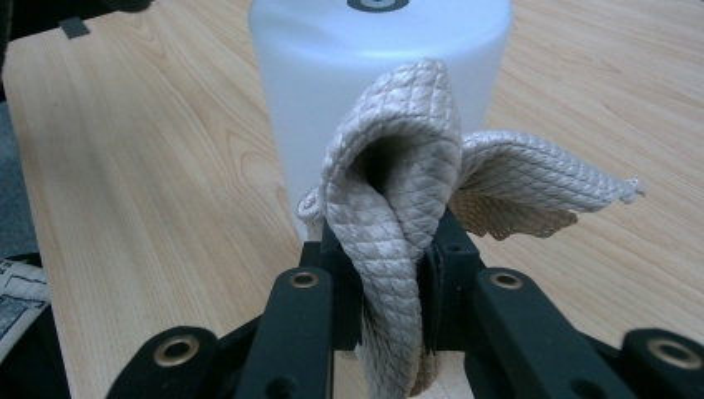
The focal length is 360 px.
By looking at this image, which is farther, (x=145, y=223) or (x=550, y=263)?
(x=145, y=223)

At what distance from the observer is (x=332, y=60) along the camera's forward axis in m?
0.10

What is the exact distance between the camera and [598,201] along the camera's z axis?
92 millimetres

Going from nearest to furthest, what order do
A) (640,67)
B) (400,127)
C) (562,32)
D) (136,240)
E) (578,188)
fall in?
(400,127) < (578,188) < (136,240) < (640,67) < (562,32)

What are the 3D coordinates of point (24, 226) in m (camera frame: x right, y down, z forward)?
(-0.225, 0.019, 0.246)

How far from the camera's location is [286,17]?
112mm

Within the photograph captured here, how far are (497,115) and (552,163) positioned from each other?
186 millimetres

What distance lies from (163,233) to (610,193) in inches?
8.20

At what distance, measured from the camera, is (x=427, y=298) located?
0.08 metres

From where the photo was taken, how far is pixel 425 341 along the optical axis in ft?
0.27

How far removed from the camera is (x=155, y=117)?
0.908 ft

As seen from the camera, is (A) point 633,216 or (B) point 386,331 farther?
(A) point 633,216

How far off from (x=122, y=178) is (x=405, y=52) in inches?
8.52

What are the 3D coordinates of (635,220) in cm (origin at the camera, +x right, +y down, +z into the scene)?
(15.7, 1.2, 19.8)

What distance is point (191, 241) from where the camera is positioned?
20.0 centimetres

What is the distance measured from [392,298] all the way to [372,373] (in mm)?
24

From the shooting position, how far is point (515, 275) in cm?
7.1

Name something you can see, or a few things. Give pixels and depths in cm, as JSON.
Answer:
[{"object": "cloth", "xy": [399, 192], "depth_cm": 8.0}]
